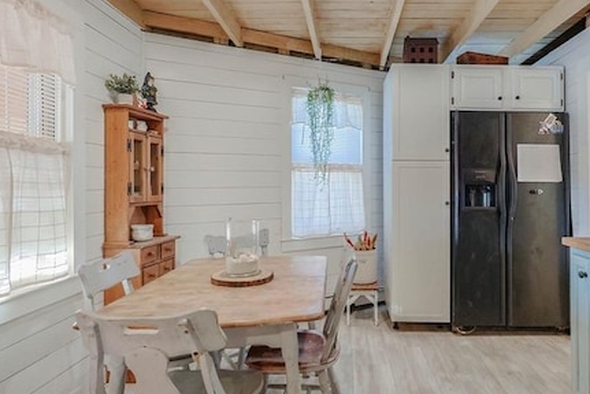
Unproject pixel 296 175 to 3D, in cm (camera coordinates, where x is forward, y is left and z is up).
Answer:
(393, -4, 21)

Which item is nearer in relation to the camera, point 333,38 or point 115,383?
point 115,383

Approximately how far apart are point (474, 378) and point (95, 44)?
3351 millimetres

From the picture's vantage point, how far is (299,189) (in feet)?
12.9

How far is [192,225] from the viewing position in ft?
11.7

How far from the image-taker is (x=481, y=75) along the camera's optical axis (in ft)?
10.6

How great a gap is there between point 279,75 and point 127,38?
1301 mm

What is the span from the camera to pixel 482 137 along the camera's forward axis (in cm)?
319

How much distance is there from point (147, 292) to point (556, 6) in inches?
132

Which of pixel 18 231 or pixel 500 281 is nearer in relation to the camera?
pixel 18 231

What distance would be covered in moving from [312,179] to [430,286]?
4.97 ft

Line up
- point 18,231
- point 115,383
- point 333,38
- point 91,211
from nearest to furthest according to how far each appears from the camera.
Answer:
point 115,383, point 18,231, point 91,211, point 333,38

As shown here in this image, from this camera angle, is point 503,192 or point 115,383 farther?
point 503,192

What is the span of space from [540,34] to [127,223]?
351 cm

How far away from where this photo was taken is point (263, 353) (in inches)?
77.6

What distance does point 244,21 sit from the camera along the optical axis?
11.3 feet

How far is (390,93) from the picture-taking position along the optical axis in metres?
3.45

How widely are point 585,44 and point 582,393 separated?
8.53ft

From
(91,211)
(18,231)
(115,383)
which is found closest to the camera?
(115,383)

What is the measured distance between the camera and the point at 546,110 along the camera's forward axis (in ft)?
10.2

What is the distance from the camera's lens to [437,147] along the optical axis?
10.8ft

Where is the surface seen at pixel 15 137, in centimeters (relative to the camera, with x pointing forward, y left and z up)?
(216, 135, 30)

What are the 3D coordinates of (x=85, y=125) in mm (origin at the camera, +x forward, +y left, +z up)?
(2681, 1283, 457)
